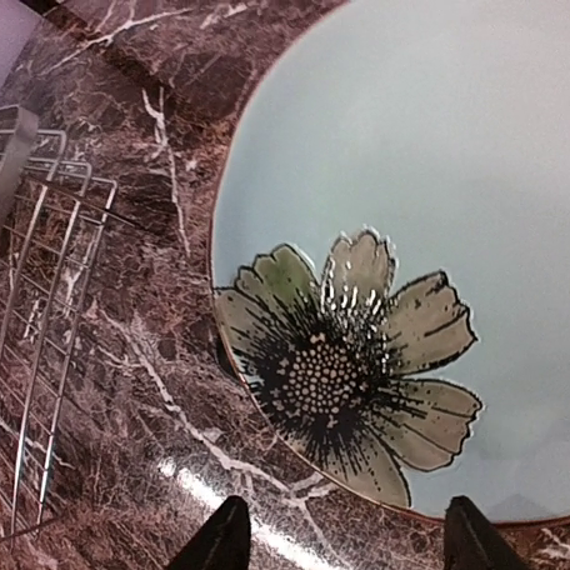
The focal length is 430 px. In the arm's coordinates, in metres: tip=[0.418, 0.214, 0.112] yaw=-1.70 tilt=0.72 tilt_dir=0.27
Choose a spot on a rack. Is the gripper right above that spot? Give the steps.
Rack: pixel (35, 206)
Where the gripper would land: (378, 493)
Offset right in the picture: about -0.349 m
Offset up in the picture: about 0.191 m
Picture right, in the arm's axes = (cos(yaw), sin(yaw)) = (cos(-1.70), sin(-1.70)) = (-0.129, -0.992)
Picture up, in the arm's axes = (-sin(yaw), cos(yaw)) = (0.992, -0.129)
Move = offset right * picture right + offset up * picture up = -0.349 * (-0.129, -0.992) + 0.191 * (0.992, -0.129) = (0.234, 0.322) m
Target = tip + move = (0.418, 0.214) + (0.234, 0.322) = (0.652, 0.536) m
Length of the move = sqrt(0.234^2 + 0.322^2) = 0.398 m
Lined up (within 0.02 m)? 0.398 >= 0.02, so no
